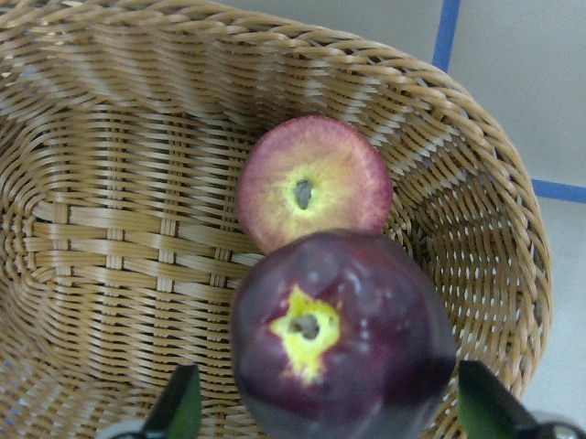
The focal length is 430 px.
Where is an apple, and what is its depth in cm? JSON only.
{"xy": [342, 340], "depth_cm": 14.3}
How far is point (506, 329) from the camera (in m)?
0.21
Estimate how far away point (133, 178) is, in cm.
24.7
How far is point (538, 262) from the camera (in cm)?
20.2
